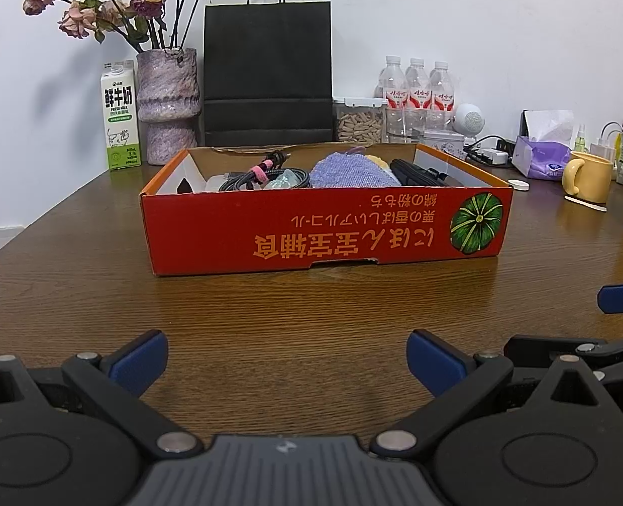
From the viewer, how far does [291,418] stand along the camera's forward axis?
17.7 cm

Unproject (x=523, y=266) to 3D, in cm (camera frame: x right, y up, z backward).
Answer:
(21.0, -1.5, -32.9)

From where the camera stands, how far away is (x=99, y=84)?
0.718 m

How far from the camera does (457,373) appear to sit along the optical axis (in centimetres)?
10.4

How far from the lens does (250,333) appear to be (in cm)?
24.1

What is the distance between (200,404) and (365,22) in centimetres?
84.4

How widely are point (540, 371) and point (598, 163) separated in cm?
65.3

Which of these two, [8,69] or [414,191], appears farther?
[8,69]

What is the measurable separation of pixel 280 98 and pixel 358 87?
22.0 cm

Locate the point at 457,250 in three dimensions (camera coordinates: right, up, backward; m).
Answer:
(0.137, 0.001, -0.333)

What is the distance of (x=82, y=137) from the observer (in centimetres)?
76.2

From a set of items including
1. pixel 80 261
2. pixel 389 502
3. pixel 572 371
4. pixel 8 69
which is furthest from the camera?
pixel 8 69

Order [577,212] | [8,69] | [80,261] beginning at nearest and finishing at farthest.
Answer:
[80,261] < [577,212] < [8,69]

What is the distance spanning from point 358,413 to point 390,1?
87.3 centimetres

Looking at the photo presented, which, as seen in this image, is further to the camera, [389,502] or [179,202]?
[179,202]

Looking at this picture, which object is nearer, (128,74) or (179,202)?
(179,202)

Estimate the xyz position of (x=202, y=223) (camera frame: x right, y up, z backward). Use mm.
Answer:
(-84, 23, -282)

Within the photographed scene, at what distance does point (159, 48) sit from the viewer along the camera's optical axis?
2.006 ft

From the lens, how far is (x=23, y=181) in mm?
777

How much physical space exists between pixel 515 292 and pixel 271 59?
61.0 cm

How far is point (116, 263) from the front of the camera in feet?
1.068

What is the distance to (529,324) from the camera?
0.245 metres

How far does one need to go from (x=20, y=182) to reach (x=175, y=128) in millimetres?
520
